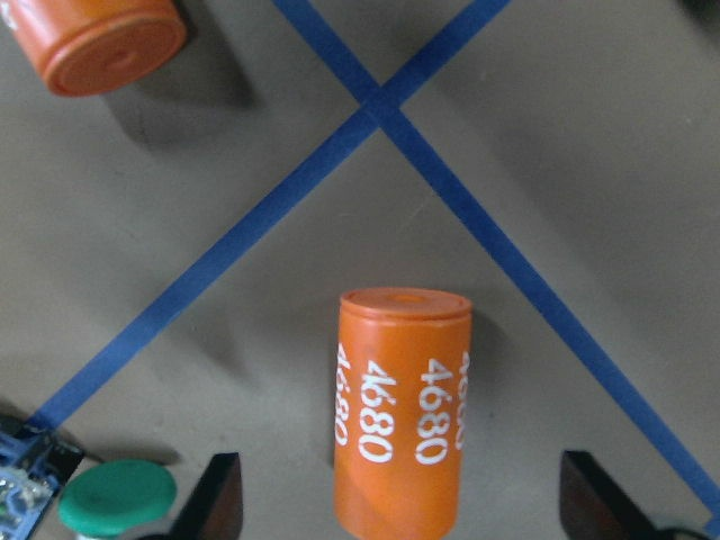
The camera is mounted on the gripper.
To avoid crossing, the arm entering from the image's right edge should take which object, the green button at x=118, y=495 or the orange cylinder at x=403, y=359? the orange cylinder
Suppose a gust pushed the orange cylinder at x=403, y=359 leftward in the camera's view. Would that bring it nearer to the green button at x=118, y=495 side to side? yes
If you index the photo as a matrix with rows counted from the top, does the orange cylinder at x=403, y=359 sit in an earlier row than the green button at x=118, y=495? yes
